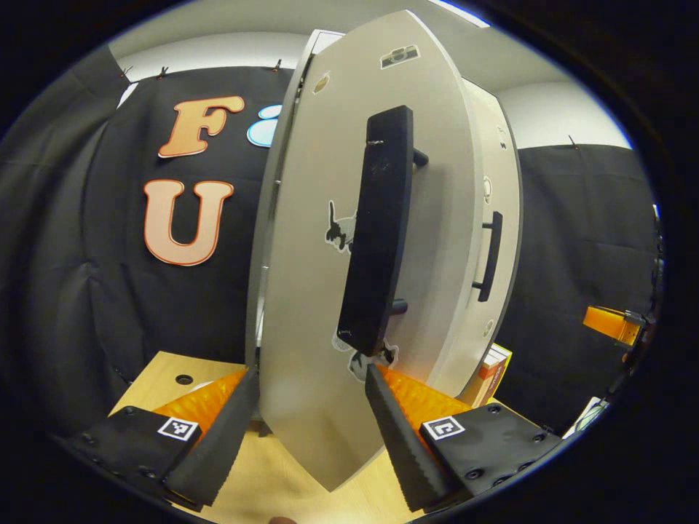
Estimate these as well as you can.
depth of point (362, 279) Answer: 12.3 cm
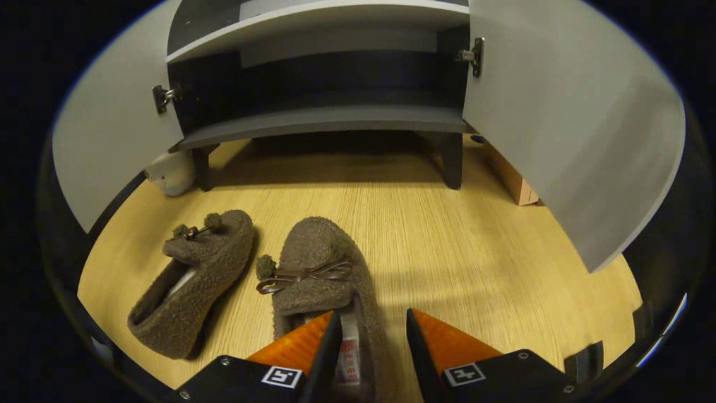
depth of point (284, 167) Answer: 44.9 cm
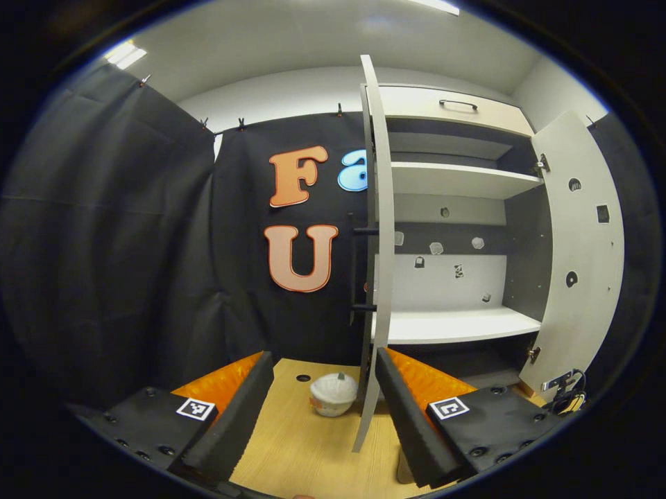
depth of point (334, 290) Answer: 101.0 cm
